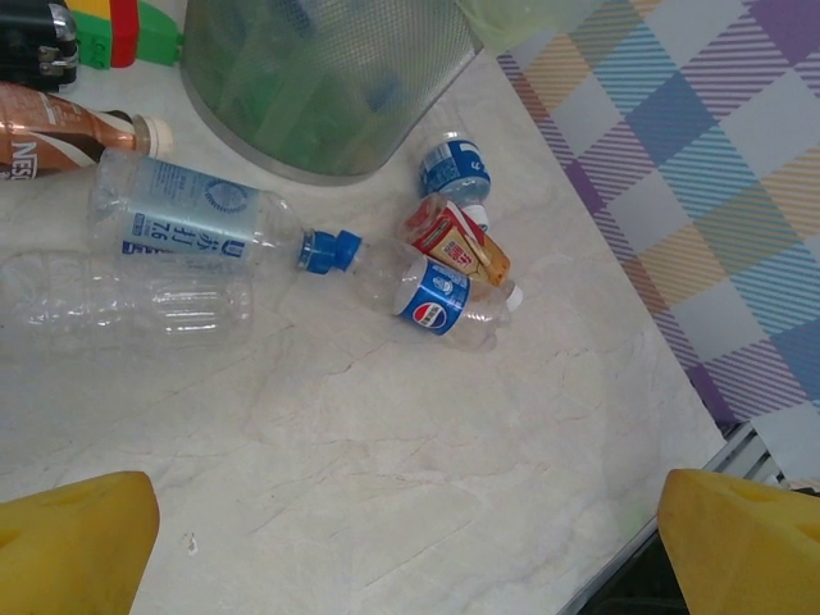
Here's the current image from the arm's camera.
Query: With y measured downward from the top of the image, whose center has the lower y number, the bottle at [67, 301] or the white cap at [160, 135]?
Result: The white cap
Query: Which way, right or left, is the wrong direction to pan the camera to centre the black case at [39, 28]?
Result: Right
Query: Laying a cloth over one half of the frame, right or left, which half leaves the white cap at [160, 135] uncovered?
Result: Right
